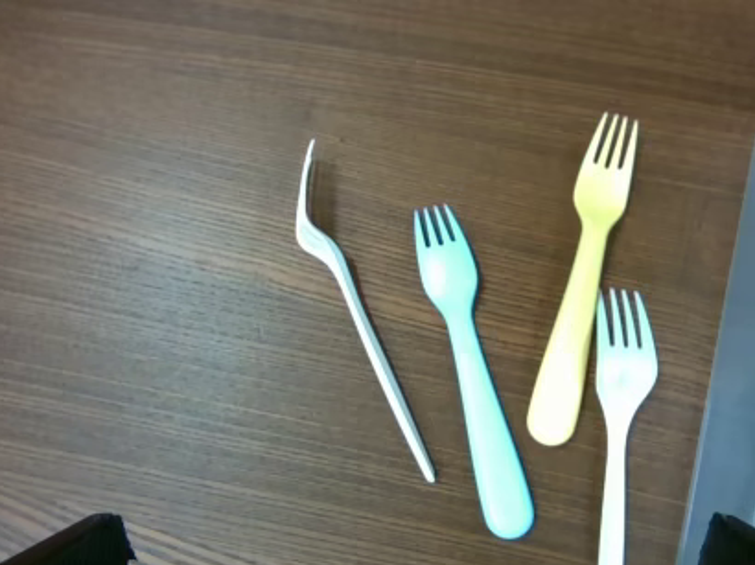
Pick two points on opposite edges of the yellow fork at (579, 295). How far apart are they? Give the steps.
Real size ≈ 16.5 cm
Edge pixels: (548, 445), (617, 117)
Size in pixels = √((617 − 548)² + (445 − 117)²) = 335 px
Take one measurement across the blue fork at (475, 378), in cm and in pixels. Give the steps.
Real size ≈ 15.6 cm
Edge pixels: (433, 209), (515, 537)
Size in pixels = √((515 − 433)² + (537 − 209)²) = 338 px
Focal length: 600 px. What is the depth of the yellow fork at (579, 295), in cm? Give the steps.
Distance from the camera = focal length × real size / size in pixels = 600 × 16.5 / 335 = 29.6 cm
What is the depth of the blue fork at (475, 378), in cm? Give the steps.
Distance from the camera = focal length × real size / size in pixels = 600 × 15.6 / 338 = 27.7 cm
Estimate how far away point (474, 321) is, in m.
0.282
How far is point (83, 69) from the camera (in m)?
0.307
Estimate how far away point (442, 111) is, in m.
0.299
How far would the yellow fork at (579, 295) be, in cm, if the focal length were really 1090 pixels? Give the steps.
Distance from the camera = focal length × real size / size in pixels = 1090 × 16.5 / 335 = 53.7 cm
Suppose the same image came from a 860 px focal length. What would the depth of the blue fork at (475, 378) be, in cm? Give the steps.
Distance from the camera = focal length × real size / size in pixels = 860 × 15.6 / 338 = 39.7 cm
